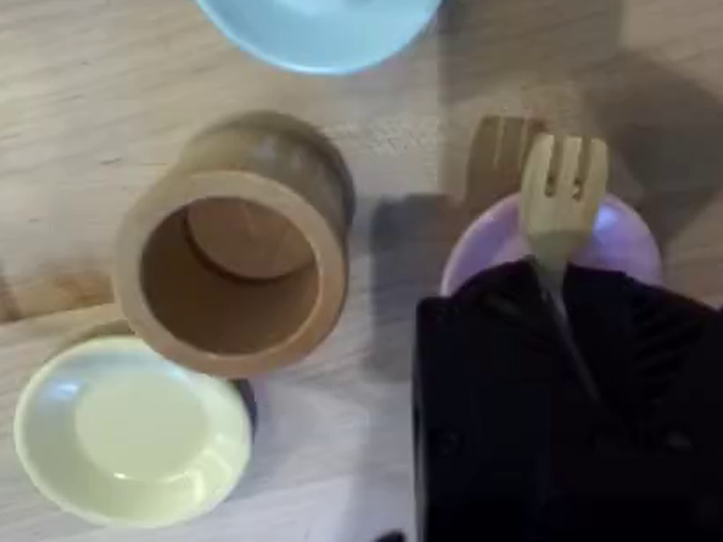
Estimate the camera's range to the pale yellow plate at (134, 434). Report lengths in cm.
23.2 cm.
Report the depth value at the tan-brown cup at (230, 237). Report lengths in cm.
20.6 cm.
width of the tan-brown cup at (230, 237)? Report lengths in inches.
2.2 in.
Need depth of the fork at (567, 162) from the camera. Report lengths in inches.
7.5 in.
